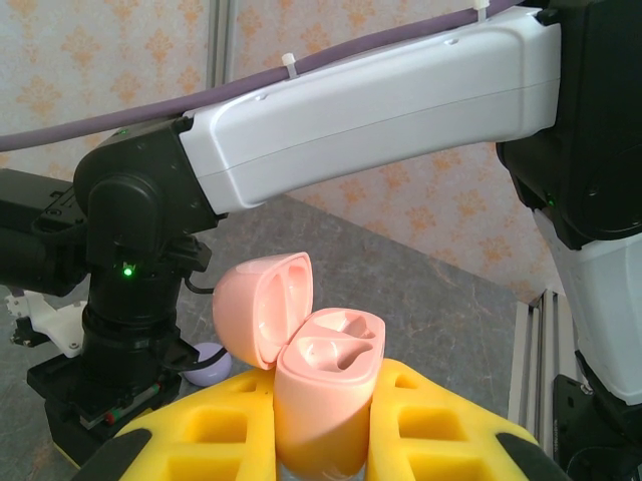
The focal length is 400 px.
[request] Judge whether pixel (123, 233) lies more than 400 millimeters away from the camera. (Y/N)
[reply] N
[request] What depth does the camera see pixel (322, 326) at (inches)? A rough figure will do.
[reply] 4
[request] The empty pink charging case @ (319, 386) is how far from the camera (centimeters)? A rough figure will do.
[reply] 7
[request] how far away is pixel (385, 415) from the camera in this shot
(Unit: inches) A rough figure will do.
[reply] 3
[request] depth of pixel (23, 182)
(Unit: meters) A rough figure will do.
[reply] 0.24
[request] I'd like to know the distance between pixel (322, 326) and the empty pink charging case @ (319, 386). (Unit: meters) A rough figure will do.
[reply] 0.03
